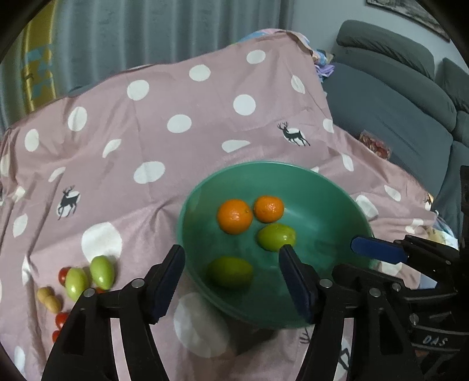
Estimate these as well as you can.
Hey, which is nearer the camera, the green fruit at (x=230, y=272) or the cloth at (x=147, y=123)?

The green fruit.

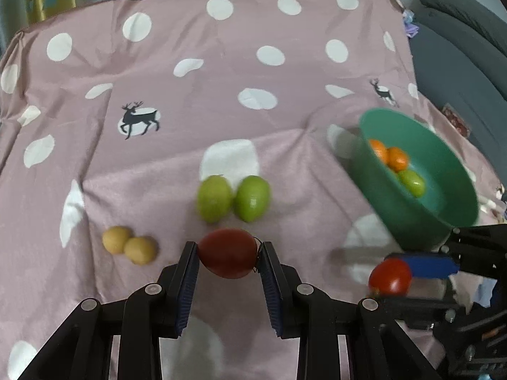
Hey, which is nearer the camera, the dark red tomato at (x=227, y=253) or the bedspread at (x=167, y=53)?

The dark red tomato.

